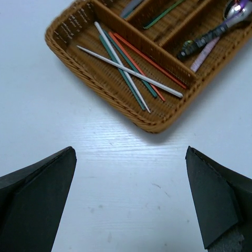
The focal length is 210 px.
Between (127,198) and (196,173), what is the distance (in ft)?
0.821

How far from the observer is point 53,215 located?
114mm

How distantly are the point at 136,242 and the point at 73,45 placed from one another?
15.54 inches

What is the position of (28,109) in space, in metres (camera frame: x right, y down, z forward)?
(-0.195, -0.032, 0.422)

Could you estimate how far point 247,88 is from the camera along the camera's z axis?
372mm

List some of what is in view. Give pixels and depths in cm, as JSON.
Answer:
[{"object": "wicker tray", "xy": [88, 78], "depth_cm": 35.8}, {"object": "chopsticks", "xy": [127, 69], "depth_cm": 39.1}, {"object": "purple spoon", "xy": [236, 10], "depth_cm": 38.4}]

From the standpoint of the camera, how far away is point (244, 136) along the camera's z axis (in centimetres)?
35.0

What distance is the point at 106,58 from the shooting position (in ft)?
1.371

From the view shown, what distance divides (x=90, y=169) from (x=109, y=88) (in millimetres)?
156

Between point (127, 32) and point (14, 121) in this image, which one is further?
point (14, 121)

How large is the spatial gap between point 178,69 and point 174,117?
0.092 m

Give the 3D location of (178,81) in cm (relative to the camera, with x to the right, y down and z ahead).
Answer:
(9.8, -8.4, 38.1)

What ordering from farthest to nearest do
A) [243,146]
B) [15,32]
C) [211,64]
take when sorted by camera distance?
[15,32] > [211,64] > [243,146]

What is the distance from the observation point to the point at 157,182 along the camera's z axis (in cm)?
35.1

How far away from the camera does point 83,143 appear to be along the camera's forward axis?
1.271ft

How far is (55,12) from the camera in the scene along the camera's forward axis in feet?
1.572

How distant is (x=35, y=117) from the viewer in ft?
1.363

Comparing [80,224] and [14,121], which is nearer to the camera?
[80,224]
